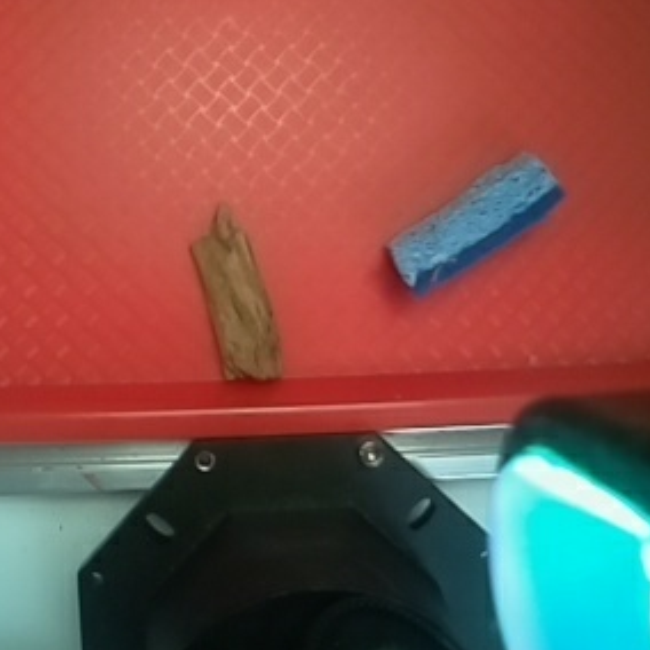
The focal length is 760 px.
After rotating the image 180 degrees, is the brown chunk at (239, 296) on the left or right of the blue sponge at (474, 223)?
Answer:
right
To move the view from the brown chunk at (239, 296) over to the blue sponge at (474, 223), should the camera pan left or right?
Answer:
right
